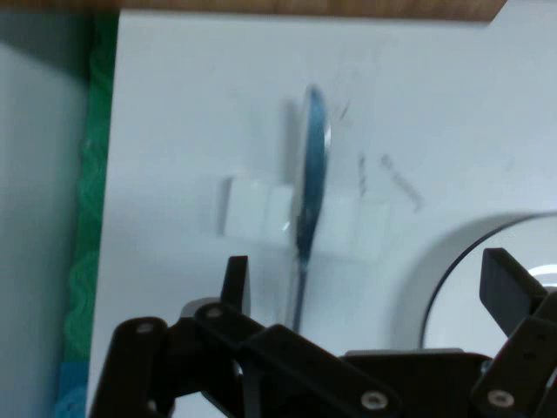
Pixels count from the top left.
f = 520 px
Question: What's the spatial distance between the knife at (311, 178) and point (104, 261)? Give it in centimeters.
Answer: 15.6 centimeters.

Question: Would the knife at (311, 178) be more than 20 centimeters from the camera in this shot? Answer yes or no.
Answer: Yes.

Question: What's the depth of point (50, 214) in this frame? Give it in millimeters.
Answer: 572 millimeters.

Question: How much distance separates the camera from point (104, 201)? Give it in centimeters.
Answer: 37.2 centimeters.

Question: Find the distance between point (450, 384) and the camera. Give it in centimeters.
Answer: 10.6 centimeters.

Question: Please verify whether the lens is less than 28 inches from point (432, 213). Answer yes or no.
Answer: Yes.

